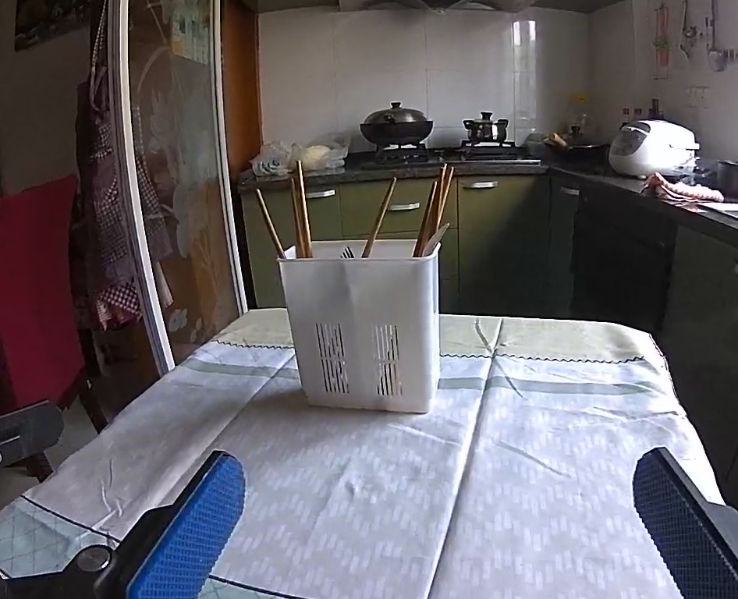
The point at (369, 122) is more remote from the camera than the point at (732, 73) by 0.75 m.
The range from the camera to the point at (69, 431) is 1.68 m.
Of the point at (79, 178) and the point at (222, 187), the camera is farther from the point at (222, 187).
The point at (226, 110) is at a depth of 1.75 m.
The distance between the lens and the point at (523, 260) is 1.98 m.
